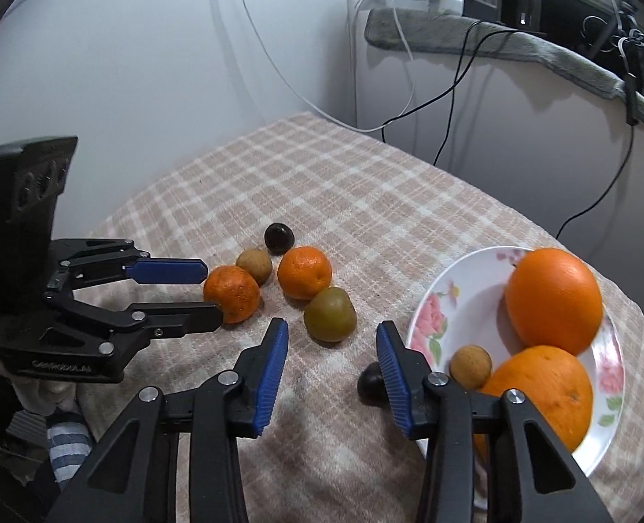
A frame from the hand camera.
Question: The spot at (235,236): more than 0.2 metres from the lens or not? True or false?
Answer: true

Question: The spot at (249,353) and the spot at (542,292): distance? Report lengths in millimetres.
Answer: 152 millimetres

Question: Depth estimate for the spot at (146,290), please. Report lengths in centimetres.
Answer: 20.8 centimetres

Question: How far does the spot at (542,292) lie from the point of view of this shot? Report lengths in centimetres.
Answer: 11.3 centimetres

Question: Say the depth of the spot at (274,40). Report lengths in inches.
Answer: 12.6 inches

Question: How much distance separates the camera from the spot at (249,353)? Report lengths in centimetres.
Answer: 9.6 centimetres

